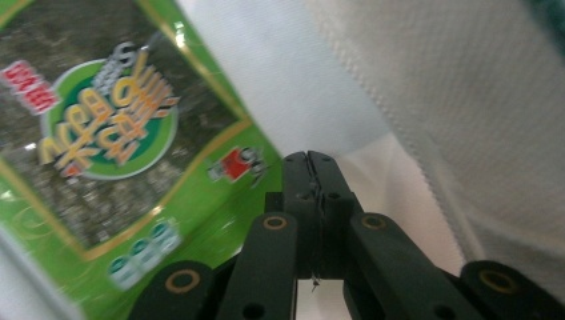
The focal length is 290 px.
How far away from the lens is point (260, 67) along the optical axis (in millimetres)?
117

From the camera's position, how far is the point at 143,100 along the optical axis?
0.400ft

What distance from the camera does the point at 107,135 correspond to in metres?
0.118

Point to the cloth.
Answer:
(467, 100)

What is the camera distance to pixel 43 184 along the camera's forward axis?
4.37 inches

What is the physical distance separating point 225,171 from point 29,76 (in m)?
0.084

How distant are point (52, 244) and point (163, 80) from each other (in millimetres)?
77

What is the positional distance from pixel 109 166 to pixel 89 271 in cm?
4.1

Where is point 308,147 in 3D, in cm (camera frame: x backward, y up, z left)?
(-12.0, 0.5, -1.1)

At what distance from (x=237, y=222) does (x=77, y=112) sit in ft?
0.260

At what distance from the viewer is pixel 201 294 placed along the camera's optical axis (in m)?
0.053

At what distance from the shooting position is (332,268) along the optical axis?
0.264 feet

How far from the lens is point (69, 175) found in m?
0.114

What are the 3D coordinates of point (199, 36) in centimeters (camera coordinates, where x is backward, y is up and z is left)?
(-12.7, 5.4, 3.6)

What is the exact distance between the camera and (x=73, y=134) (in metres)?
0.115

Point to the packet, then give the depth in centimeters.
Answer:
[113,154], 11.8 centimeters
